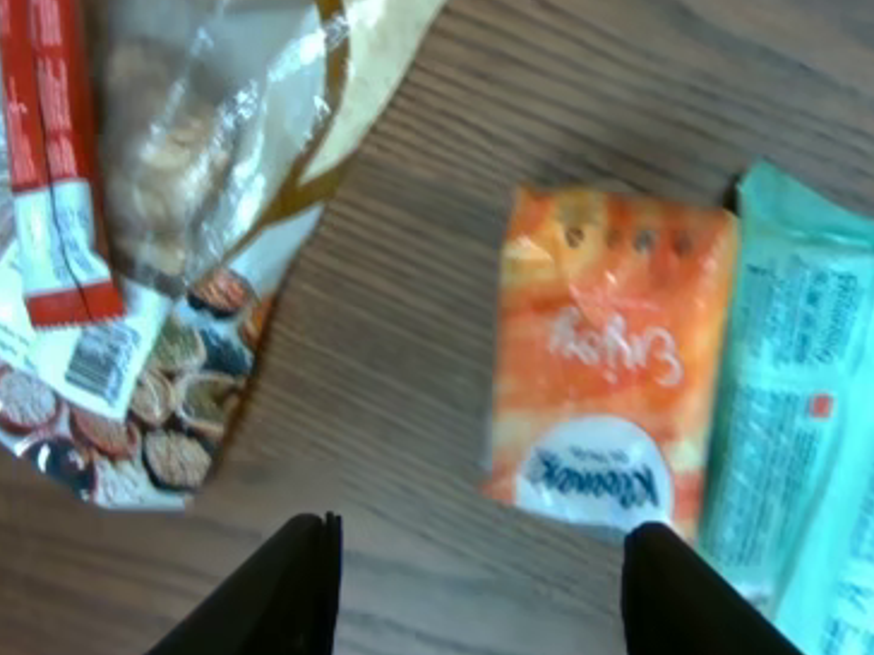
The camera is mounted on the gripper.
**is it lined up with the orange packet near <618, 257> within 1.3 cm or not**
nope

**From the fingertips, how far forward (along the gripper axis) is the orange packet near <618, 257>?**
3 in

